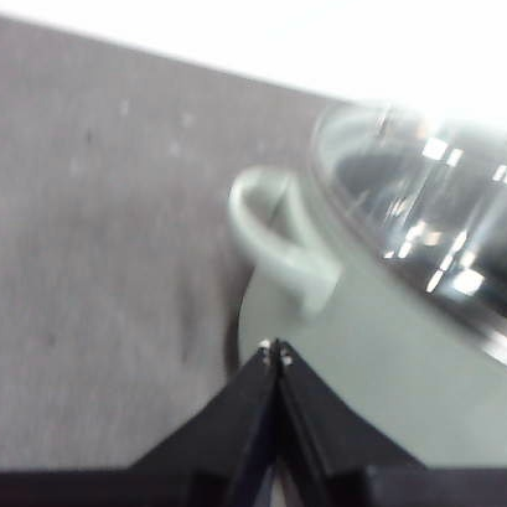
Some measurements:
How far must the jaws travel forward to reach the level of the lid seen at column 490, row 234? The lid seen at column 490, row 234 is 22.8 cm ahead.
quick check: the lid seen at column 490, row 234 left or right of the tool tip Going by the photo, right.
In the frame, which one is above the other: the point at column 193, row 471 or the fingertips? The fingertips appear above the point at column 193, row 471 in the frame.
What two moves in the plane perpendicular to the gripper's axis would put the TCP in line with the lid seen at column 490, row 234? Move the gripper 13.8 cm to the right and 4.8 cm down.
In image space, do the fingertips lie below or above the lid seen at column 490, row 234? In the photo, the fingertips are below the lid seen at column 490, row 234.
